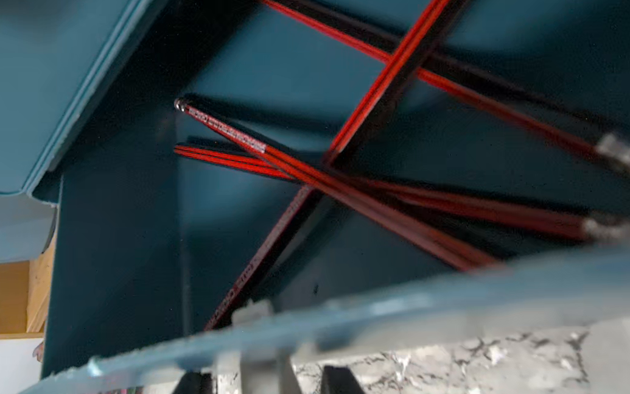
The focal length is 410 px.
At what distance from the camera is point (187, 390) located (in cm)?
8.4

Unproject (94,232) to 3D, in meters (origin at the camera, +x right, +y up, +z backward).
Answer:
(-0.082, -0.012, -0.143)

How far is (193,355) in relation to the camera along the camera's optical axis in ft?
0.254

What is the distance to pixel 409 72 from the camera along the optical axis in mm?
110

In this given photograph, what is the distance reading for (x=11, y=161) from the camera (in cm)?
11.8

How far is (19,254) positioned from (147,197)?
0.324 m

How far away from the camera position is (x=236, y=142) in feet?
0.472

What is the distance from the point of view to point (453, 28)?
10.5 centimetres

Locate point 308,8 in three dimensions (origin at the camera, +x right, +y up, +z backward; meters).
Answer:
(-0.003, 0.057, -0.129)

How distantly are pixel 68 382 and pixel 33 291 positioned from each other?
1.360 ft

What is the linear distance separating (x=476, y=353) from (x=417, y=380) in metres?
0.029

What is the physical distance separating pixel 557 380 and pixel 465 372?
0.031 metres

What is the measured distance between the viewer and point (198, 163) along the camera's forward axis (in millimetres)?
157

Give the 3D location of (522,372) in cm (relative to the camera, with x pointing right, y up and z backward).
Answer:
(7.3, -5.9, -16.8)

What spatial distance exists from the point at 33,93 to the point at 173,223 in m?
0.075

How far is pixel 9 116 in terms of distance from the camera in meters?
0.098

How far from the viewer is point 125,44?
0.087 m

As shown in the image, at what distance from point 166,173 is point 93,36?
0.080m
